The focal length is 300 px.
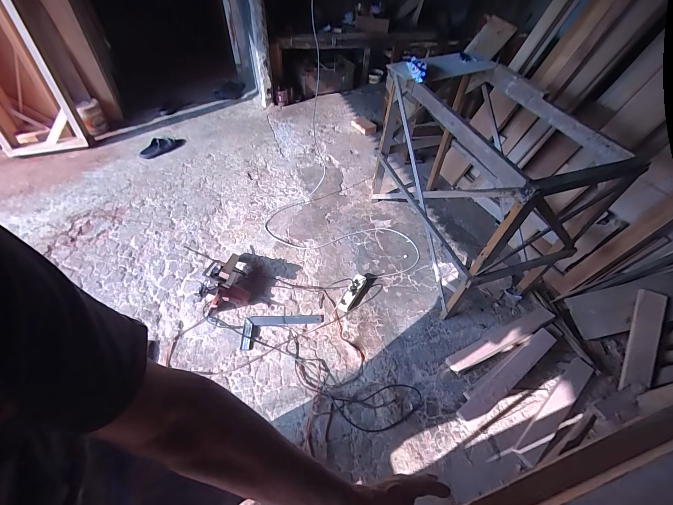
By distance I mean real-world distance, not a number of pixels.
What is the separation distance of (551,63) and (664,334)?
4.742 feet

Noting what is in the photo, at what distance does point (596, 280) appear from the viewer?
1.47 meters

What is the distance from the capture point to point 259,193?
1.93 metres

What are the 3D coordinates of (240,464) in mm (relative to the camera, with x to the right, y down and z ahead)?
(-100, 221, 311)

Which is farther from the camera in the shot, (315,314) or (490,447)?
(315,314)

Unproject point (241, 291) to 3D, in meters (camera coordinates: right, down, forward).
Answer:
(-0.454, 0.185, 1.418)

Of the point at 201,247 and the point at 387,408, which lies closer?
the point at 387,408

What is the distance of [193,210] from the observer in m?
1.81

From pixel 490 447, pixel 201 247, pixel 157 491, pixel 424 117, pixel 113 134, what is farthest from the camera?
pixel 113 134

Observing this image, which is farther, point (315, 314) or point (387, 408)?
point (315, 314)

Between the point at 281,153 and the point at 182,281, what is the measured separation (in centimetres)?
119.6

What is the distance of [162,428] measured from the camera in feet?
0.91

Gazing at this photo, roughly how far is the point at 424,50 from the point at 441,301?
197.1 cm

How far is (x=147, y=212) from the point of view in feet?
5.91

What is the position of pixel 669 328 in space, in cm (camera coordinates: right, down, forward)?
(142.4, 32.3, 127.6)

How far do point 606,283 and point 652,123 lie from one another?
0.71 metres

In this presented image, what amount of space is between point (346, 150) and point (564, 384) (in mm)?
1870

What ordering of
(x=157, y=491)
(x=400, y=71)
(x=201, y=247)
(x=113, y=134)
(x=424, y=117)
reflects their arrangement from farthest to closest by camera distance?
(x=113, y=134) → (x=424, y=117) → (x=201, y=247) → (x=400, y=71) → (x=157, y=491)

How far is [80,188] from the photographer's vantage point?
6.178 feet

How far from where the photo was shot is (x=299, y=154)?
7.294ft

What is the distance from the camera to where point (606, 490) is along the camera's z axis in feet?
1.41

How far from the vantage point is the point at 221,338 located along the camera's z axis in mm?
1343

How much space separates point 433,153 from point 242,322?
1652 mm
